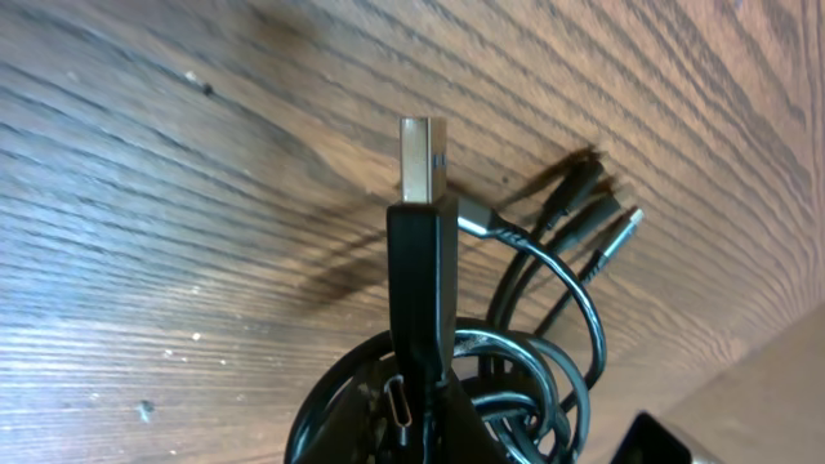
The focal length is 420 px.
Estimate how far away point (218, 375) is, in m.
0.156
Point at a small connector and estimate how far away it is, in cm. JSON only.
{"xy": [422, 129], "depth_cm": 7.6}
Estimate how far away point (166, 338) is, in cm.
13.2
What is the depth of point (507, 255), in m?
0.181
